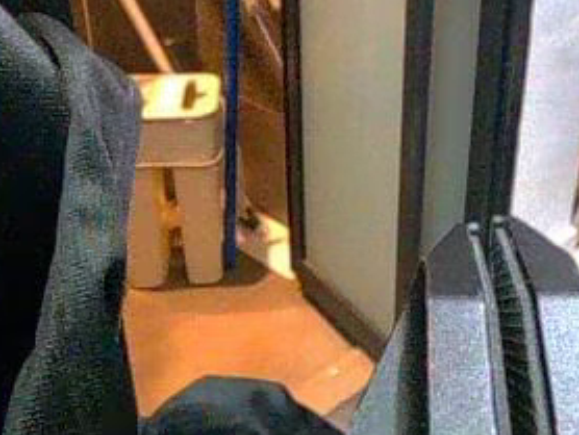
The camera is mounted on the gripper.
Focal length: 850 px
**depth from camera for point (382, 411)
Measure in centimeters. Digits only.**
7.9

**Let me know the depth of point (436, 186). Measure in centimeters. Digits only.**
110.2

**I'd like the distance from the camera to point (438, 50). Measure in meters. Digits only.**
0.986

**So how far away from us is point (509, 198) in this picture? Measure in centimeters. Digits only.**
115.0

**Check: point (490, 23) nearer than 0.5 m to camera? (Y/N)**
N

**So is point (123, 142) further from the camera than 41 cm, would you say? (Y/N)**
N

